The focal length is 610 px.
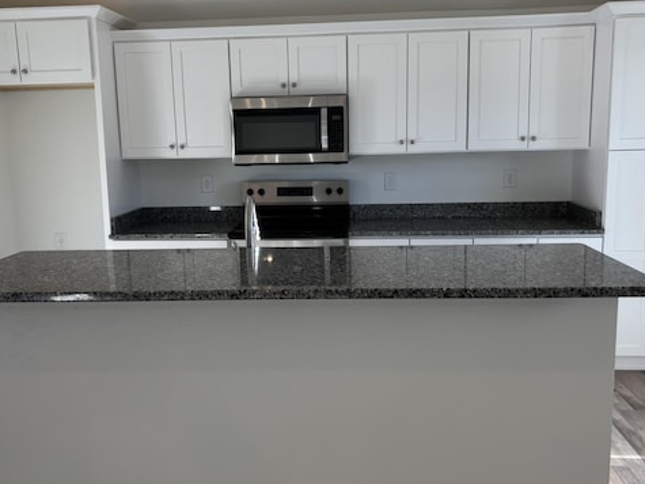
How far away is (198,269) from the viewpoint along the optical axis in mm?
1857

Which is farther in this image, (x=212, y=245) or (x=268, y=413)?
(x=212, y=245)

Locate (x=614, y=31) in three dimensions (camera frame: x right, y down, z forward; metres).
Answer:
(1.61, -1.15, 3.36)

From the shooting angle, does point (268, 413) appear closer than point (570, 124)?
Yes

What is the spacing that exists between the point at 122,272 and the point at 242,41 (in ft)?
7.35

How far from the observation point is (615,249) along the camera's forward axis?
355cm

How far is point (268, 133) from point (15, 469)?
2.31 meters

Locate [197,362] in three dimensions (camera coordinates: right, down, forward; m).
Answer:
(-0.38, 0.37, 1.85)

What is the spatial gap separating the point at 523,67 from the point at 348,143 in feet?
3.68

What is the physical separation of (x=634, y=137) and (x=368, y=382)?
2522mm

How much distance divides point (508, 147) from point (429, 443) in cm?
234

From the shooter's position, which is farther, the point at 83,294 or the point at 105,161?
the point at 105,161

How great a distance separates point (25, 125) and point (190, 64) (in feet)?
4.27

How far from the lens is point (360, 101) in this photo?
3.68 metres

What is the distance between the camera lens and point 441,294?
160 centimetres

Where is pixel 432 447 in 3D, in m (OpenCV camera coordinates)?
(0.34, 0.63, 1.86)

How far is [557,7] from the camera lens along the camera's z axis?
3856 millimetres

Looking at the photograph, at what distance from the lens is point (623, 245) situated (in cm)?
355

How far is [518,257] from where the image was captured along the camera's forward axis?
1.94 metres

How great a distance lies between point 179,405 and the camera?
6.16 feet

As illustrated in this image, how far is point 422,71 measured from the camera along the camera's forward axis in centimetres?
363
